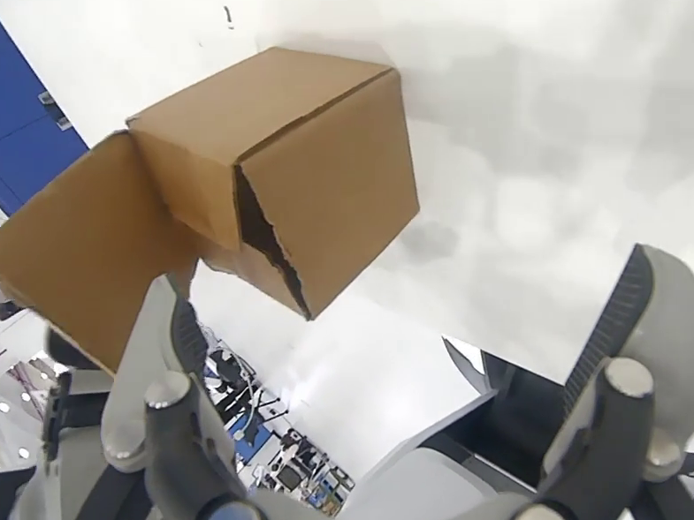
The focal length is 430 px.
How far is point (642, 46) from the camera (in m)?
0.114
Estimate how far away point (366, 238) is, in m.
0.186
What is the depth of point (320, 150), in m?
0.150
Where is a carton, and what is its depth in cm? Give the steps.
Pixel: (299, 174)
Opposite edges: (35, 311), (406, 126)
Apparent size = √((406 - 35)² + (311 - 126)²) = 415 px
Physical size ≈ 15.4 cm
Distance = focal length · physical size / apparent size = 430 · 15.4 / 415 = 16.0 cm
